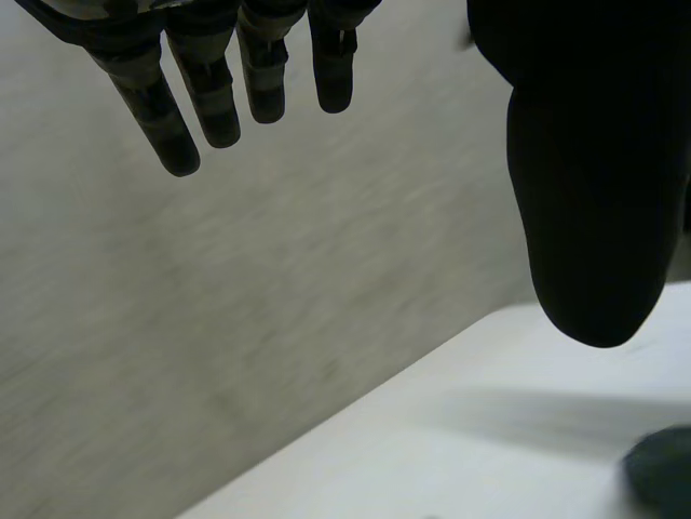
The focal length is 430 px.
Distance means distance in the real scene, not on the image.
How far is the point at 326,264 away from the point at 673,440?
1.769 ft

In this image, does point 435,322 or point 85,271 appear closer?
point 85,271

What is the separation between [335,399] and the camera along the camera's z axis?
723 millimetres

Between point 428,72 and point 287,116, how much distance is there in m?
0.417

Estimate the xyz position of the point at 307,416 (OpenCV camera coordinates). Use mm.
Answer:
(-64, 251, 692)

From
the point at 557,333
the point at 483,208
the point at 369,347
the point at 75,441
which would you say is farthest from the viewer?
the point at 483,208

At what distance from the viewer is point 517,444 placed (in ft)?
1.358

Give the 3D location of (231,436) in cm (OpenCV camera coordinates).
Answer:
(-17.1, 25.7, 62.7)

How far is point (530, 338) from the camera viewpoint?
2.225 feet

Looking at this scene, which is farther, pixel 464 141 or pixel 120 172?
pixel 464 141

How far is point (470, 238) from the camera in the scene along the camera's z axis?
970 mm

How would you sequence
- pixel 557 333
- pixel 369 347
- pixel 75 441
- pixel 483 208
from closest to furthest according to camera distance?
pixel 75 441 < pixel 557 333 < pixel 369 347 < pixel 483 208

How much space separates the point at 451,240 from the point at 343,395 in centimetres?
42.0

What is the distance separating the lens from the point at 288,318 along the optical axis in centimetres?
70.7

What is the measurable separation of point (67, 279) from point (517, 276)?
0.919 m

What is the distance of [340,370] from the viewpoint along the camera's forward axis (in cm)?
74.0

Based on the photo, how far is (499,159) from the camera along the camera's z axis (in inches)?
42.56

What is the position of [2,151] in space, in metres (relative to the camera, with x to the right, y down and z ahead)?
(-0.447, -0.144, 0.546)

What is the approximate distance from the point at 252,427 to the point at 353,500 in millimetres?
262

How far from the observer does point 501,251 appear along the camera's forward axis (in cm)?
101.8

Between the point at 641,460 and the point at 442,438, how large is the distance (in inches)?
7.95

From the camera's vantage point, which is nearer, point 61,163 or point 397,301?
point 61,163

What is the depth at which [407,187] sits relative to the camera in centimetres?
89.9
